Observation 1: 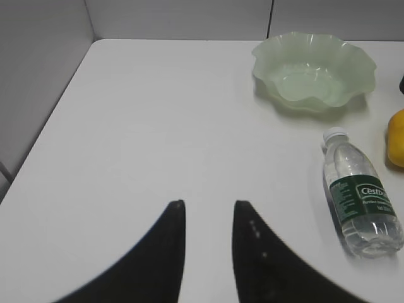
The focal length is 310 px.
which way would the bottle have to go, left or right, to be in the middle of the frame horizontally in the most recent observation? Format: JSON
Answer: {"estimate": "left"}
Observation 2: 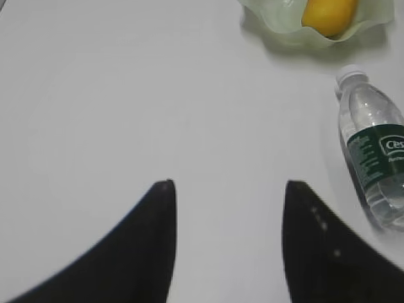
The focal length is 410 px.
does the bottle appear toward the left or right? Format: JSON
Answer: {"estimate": "right"}
